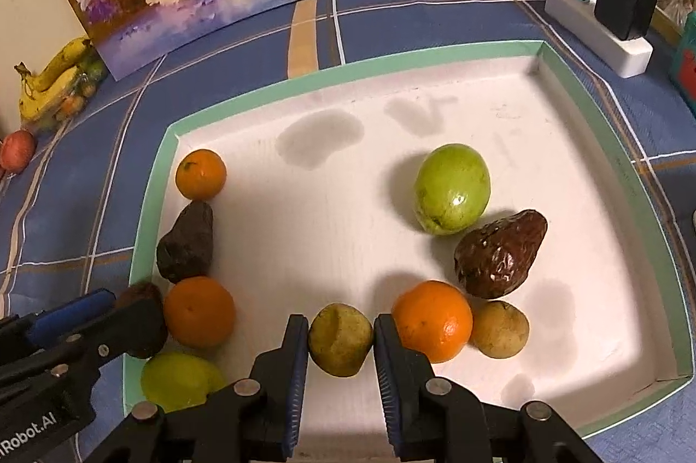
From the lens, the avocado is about 13 cm away.
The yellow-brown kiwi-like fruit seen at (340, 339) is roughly 2 cm across.
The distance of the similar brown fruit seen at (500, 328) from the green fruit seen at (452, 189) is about 6 cm.
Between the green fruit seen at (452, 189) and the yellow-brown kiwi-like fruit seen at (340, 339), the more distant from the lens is the green fruit.
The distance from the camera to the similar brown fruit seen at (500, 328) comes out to 12 cm.
